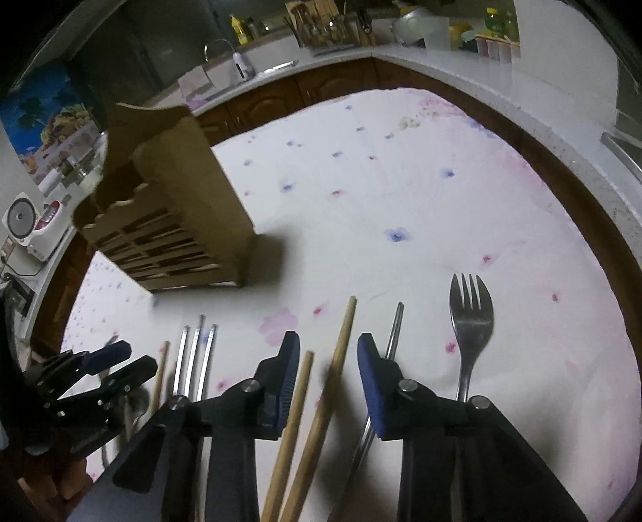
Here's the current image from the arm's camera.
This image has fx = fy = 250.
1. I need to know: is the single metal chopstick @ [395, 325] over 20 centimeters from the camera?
No
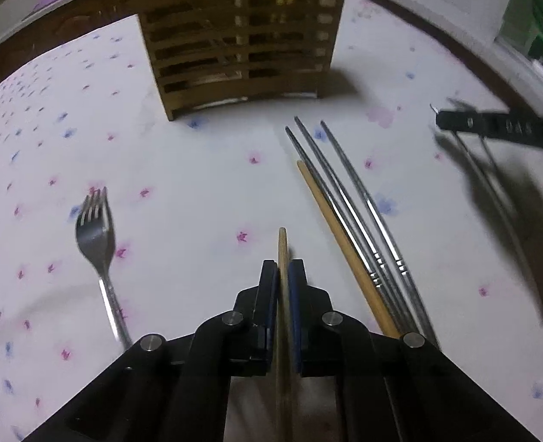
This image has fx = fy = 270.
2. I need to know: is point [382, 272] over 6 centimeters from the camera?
Yes
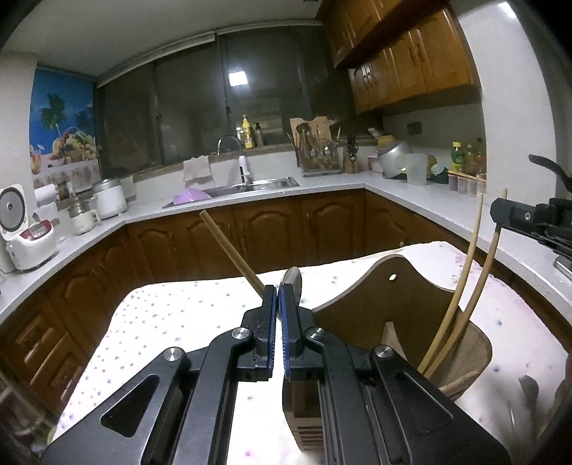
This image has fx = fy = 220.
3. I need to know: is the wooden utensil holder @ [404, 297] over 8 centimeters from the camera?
Yes
